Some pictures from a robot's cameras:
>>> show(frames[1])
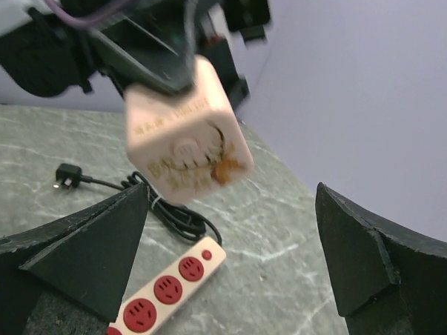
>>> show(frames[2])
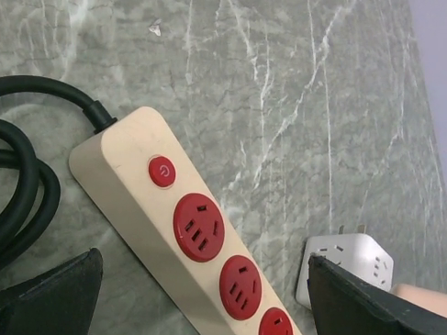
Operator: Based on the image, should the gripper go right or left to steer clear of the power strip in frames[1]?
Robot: Right
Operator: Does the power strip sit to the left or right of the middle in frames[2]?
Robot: Left
